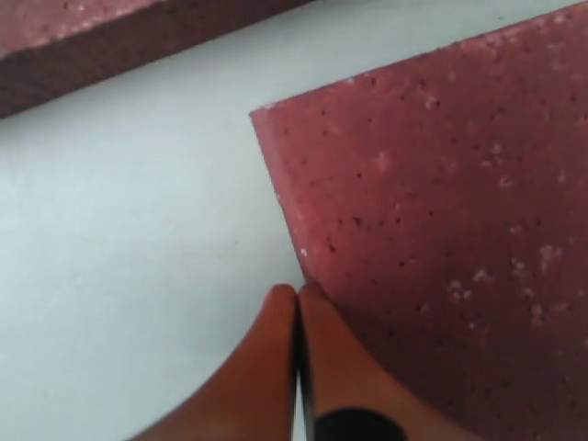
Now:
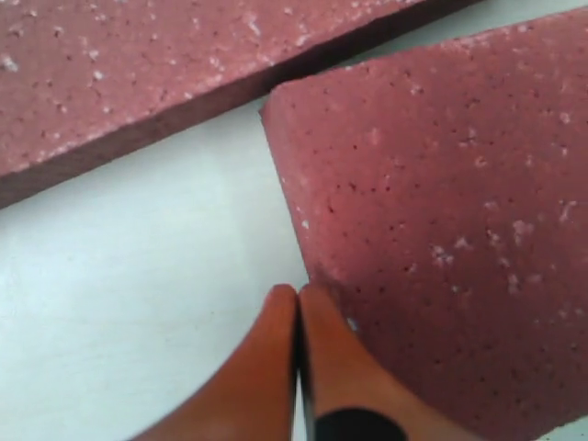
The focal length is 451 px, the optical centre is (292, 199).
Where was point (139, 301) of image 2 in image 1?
[153, 229]
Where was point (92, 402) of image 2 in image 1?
[103, 331]
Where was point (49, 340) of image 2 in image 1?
[58, 264]
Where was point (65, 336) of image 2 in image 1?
[75, 261]
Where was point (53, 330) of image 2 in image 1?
[63, 254]
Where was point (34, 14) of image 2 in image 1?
out of view
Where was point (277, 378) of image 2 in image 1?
on the gripper
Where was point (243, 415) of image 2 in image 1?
on the gripper
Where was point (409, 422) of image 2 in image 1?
on the gripper
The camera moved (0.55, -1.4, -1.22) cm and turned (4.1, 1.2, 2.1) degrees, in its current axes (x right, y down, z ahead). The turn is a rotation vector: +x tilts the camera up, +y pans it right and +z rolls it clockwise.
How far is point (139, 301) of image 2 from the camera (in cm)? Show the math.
In image 1: (153, 229)
Lens distortion: small
With the camera's turn undone = (153, 229) rotated by (-4.1, -1.2, -2.1) degrees = (143, 267)
Shift in y = 267 - 301 = -34 px
Pixels from centre = 267 - 199 = 68 px
Depth = (focal length · move down - pixels from centre · move ahead) / shift = (451 · (-1.4) - 68 · (-1.22)) / (-34) = (-631.4 - (-82.96)) / (-34) = -548.44 / (-34) = 16.1 cm
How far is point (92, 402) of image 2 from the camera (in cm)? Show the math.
In image 1: (103, 331)
Lens distortion: small
With the camera's turn undone = (103, 331) rotated by (-4.1, -1.2, -2.1) degrees = (93, 376)
Shift in y = 376 - 402 = -26 px
Pixels from centre = 376 - 199 = 177 px
Depth = (focal length · move down - pixels from centre · move ahead) / shift = (451 · (-1.4) - 177 · (-1.22)) / (-26) = (-631.4 - (-215.94)) / (-26) = -415.46 / (-26) = 16.0 cm
